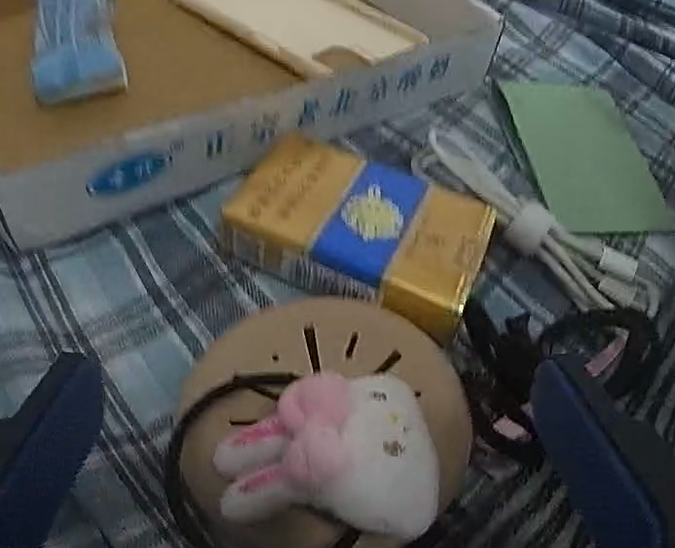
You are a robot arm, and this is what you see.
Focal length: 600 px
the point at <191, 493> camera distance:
5.6 inches
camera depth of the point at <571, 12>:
13.7 inches
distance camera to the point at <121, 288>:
7.6 inches
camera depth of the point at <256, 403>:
6.2 inches
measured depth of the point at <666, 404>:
6.9 inches
